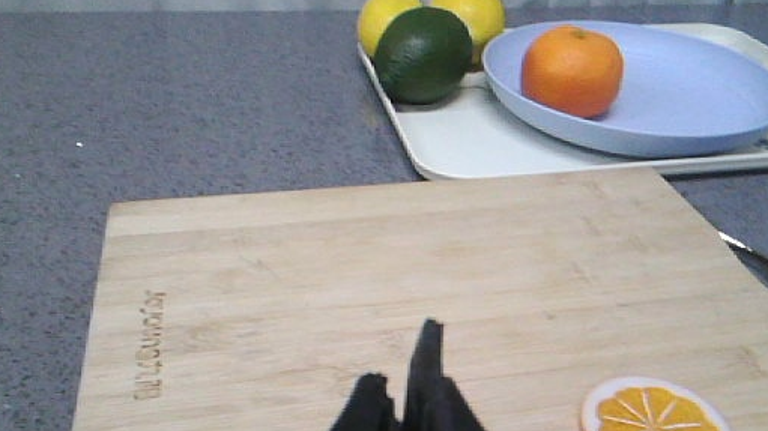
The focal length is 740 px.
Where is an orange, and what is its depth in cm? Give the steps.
Location: (573, 65)
Endpoints: (523, 56), (619, 83)
Apparent span = √((619 − 523)² + (83 − 56)²) = 100 px
Real span ≈ 7.0 cm
Distance from the camera = focal length × real span / apparent span = 740 × 7.0 / 100 = 51.8 cm
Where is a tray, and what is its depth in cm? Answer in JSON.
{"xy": [493, 144], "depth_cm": 52.6}
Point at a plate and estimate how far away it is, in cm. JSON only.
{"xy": [693, 98], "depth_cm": 61.2}
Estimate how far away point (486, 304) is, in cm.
35.2
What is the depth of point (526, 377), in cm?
31.3
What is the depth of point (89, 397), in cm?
29.0
